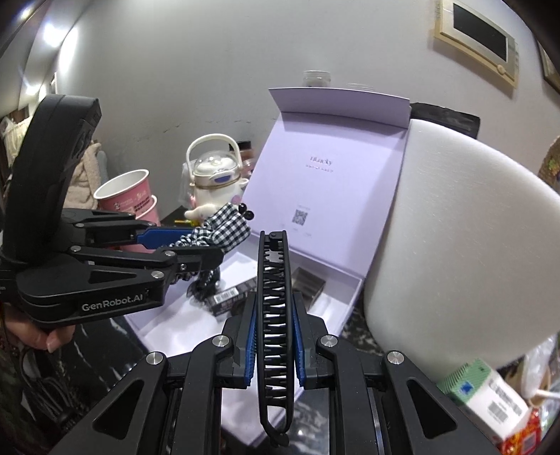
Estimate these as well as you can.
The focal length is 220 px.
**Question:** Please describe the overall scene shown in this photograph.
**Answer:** A black gripper is positioned over an open lilac box on a dark, marbled surface, with a long black item between its fingers. Pink cups and a cream kettle stand behind the box on the left, and a large white rounded object is on the right. A second black device is visible at the left, with a checkered item near its tip and a person's hand beneath it.

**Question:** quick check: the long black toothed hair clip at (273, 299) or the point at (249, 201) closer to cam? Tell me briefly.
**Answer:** The long black toothed hair clip at (273, 299), I think.

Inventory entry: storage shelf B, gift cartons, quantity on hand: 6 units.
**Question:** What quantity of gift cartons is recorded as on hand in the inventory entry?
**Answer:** The recorded quantity on hand is 6 units.

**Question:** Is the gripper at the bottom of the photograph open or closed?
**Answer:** Closed around an object

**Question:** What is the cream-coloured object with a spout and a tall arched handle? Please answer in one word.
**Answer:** Kettle

